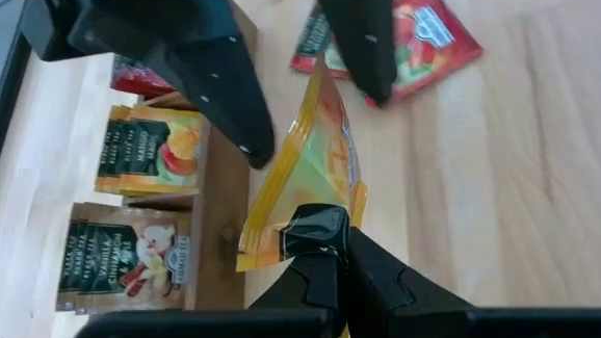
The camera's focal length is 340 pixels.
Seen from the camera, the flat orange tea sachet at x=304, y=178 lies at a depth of 0.095 m.
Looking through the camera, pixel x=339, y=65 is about 0.244 m away.
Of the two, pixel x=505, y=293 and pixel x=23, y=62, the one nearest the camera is pixel x=505, y=293.
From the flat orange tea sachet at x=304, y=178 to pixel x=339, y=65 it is 0.169 m.
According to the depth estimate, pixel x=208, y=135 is 0.225 m from the camera.
